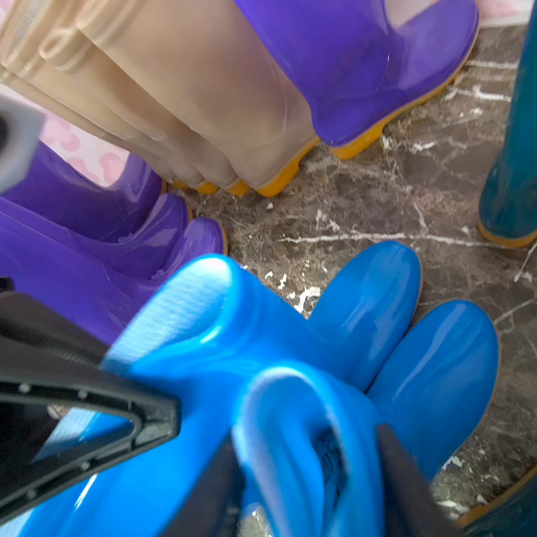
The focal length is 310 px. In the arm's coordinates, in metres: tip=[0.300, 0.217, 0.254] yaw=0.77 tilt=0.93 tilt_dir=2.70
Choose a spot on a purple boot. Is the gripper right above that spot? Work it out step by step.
Purple boot: pixel (363, 68)
Going straight down, the gripper lands at: (406, 415)
Offset right in the image ≈ -0.003 m
Offset up in the image ≈ 0.320 m
Image right, in the arm's axes = (cos(yaw), sin(yaw)) = (cos(0.77), sin(0.77)) = (0.718, 0.696)
Image up, in the arm's axes = (-sin(yaw), cos(yaw)) = (-0.696, 0.718)
Move = offset right × image right + offset up × image up = -0.003 × (0.718, 0.696) + 0.320 × (-0.696, 0.718) = (-0.225, 0.228) m
New position = tip + move = (0.300, 0.217) + (-0.225, 0.228) = (0.075, 0.445) m
Distance to move = √((-0.225)² + 0.228²) = 0.320 m
Lined up (within 0.02 m)? 0.320 ≥ 0.02, so no
